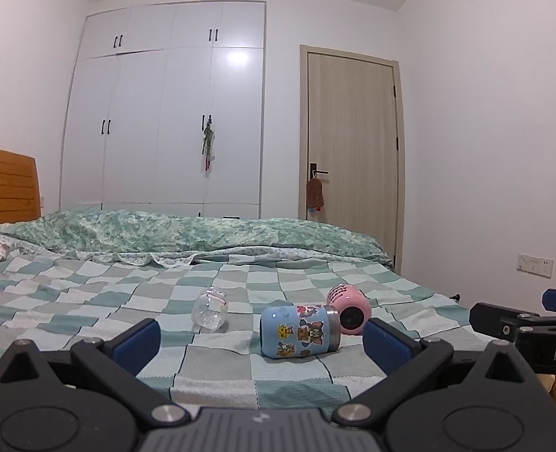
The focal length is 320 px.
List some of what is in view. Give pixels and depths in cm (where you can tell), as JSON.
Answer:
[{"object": "rolled green quilt", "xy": [188, 230], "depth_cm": 121.8}, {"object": "clear glass cup", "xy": [211, 308]}, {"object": "checked bedspread", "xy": [221, 285]}, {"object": "blue cartoon cup", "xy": [299, 330], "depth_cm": 41.5}, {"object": "pink cup", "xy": [349, 308], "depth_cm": 51.7}, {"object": "closed door", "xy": [351, 145], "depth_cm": 234.8}]

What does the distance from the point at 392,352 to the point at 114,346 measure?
0.100m

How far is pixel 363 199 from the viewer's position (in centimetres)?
238.1

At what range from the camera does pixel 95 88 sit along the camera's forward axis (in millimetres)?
2072

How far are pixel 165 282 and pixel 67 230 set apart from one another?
0.686m

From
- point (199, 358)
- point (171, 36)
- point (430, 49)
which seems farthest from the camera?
point (171, 36)

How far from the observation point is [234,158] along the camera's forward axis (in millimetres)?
2245

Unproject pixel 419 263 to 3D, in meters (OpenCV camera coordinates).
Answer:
(1.077, 0.273, 2.242)

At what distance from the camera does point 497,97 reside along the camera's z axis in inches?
52.47

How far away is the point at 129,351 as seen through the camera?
0.328 ft

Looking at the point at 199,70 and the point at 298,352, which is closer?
the point at 298,352

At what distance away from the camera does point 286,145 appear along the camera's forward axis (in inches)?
90.00

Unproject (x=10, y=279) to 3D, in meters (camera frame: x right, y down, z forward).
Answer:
(-0.761, 0.144, 0.657)

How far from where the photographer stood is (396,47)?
2.348 m

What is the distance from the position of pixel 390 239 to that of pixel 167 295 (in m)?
2.075

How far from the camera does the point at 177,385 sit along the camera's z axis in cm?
31.6

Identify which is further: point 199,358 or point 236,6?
point 236,6

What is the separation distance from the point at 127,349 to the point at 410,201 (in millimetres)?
2556
